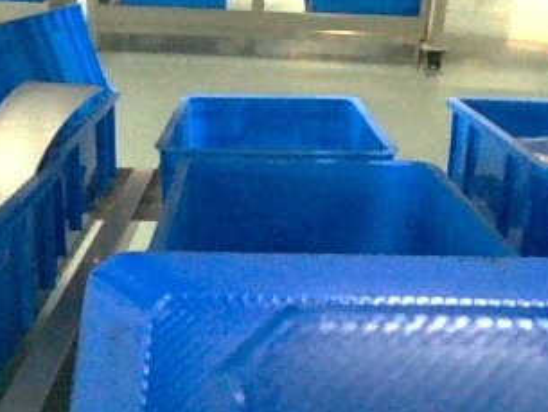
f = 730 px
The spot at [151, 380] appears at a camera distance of 8 cm.
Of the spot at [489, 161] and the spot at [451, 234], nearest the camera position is the spot at [451, 234].
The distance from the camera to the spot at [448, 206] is 81 cm.
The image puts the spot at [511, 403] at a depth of 8 cm.
